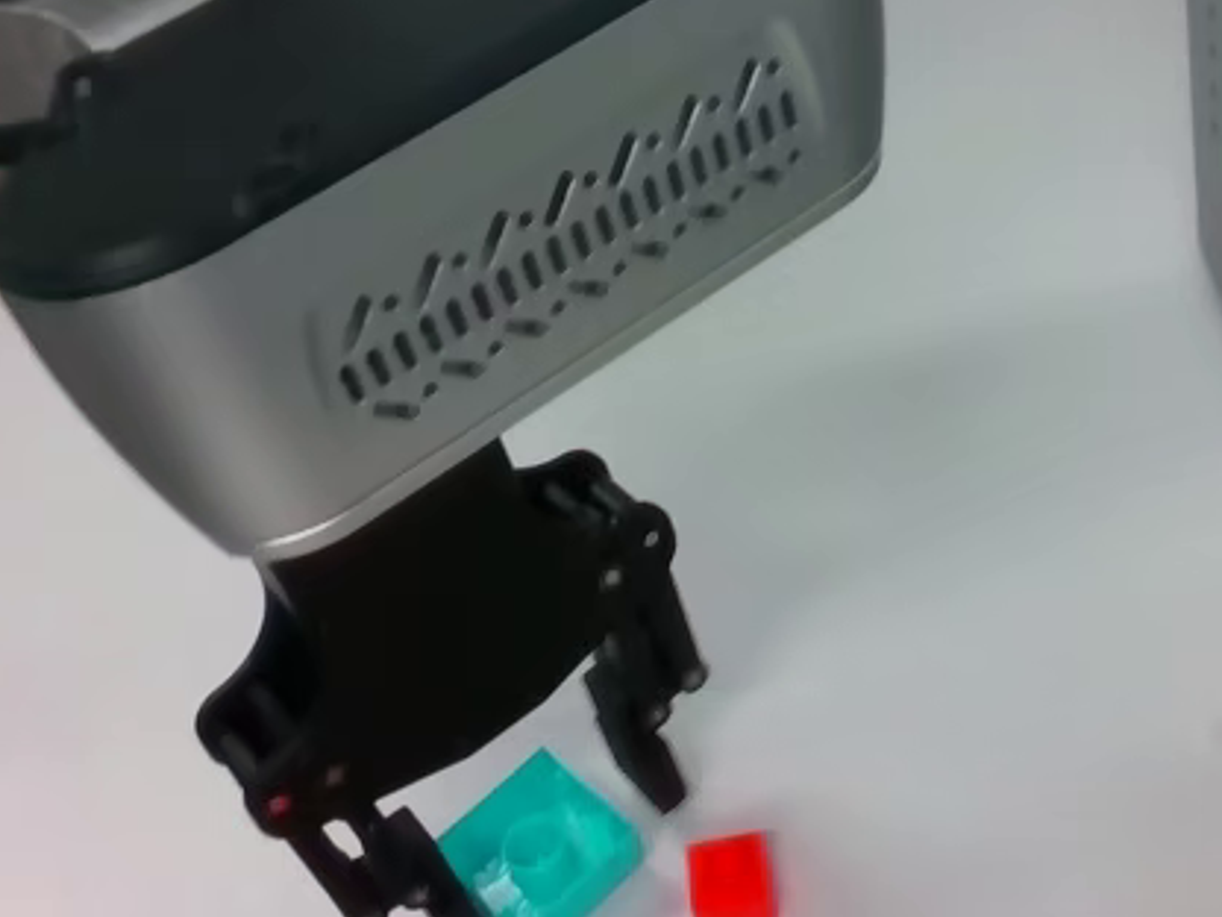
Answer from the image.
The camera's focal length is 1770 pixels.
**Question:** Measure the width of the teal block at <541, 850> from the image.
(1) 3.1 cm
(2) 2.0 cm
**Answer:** 1

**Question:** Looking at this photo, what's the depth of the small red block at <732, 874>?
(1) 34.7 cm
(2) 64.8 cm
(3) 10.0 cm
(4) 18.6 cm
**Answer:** 1

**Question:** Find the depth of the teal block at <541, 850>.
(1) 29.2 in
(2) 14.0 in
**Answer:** 2

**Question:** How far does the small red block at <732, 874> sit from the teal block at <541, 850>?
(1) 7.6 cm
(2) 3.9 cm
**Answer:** 2

